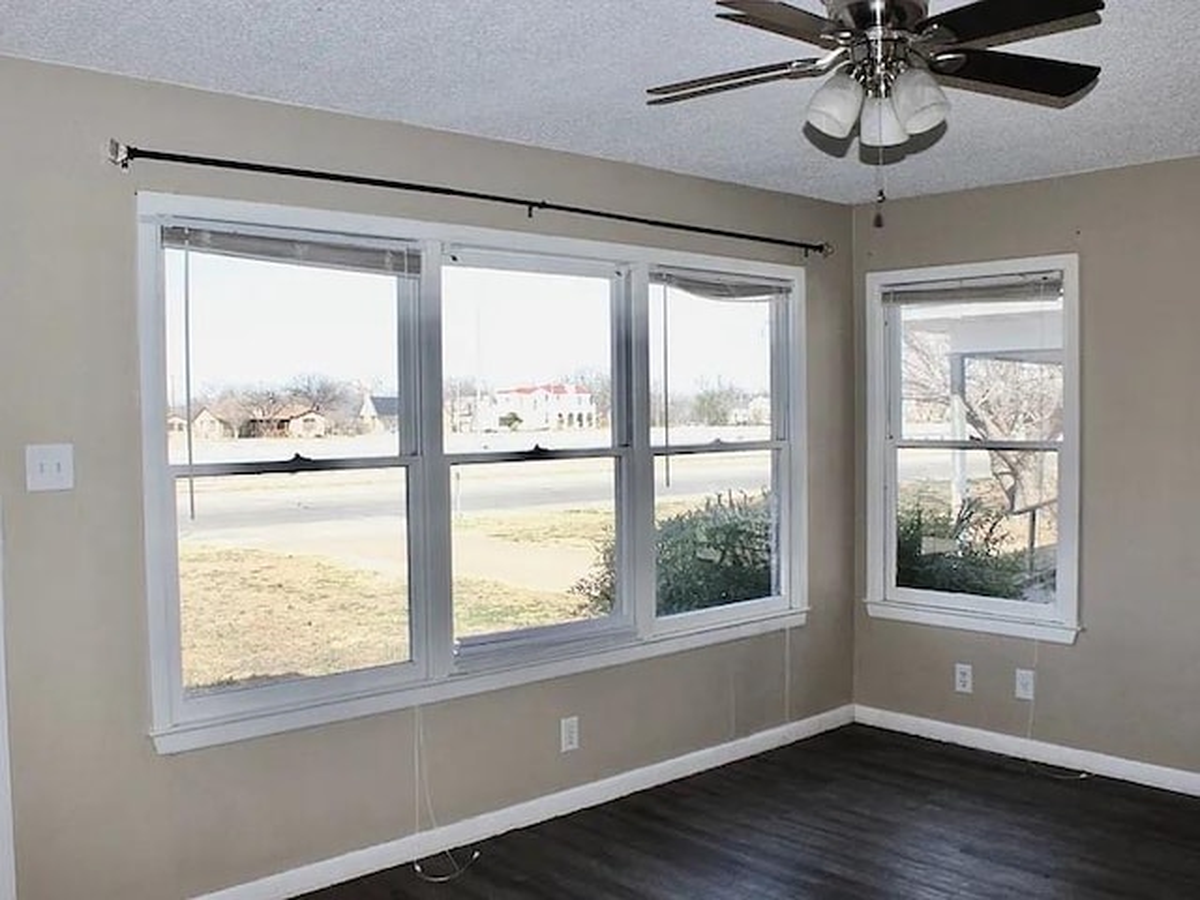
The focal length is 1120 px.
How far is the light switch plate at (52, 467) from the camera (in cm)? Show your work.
Edges: (25, 467), (74, 467)
True span ≈ 13.1 cm
Span in pixels = 74 − 25 = 49 px
Depth = focal length × true span ÷ span in pixels = 1120 × 13.1 ÷ 49 = 299.4 cm
